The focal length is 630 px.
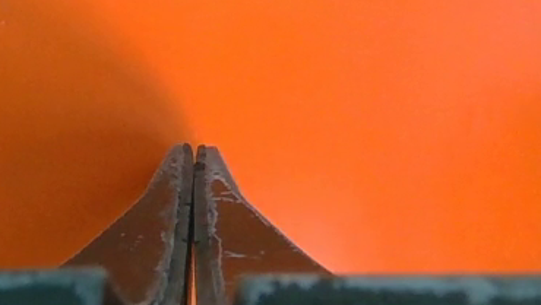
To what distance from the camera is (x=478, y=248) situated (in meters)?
0.218

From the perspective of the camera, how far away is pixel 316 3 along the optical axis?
7.21 inches

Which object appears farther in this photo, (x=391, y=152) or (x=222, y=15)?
(x=391, y=152)

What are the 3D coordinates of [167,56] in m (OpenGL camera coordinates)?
(-0.026, 0.024, -0.155)

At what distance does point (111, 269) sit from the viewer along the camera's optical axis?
7.8cm

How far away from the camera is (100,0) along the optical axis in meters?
0.145

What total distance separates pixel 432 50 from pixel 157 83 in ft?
0.330

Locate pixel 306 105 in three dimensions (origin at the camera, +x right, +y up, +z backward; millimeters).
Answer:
(10, 14, -180)

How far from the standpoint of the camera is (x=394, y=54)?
0.201 m

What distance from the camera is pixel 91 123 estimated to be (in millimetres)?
143

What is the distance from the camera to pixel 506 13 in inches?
9.22

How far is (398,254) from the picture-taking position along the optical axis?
0.197 metres

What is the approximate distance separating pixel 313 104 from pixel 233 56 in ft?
0.095

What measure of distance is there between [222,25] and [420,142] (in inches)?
3.07

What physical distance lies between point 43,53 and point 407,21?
0.119m

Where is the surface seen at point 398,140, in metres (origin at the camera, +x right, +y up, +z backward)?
(0.039, 0.004, -0.200)

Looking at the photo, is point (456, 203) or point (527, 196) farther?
point (527, 196)

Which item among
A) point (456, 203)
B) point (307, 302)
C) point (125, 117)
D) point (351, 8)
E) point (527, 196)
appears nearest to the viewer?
point (307, 302)

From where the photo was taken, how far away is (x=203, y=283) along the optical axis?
0.073 metres

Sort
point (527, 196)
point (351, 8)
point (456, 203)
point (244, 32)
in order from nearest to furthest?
point (244, 32)
point (351, 8)
point (456, 203)
point (527, 196)

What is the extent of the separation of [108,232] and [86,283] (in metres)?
0.059

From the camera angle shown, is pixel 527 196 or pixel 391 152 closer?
pixel 391 152

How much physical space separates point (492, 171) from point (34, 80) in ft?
0.515
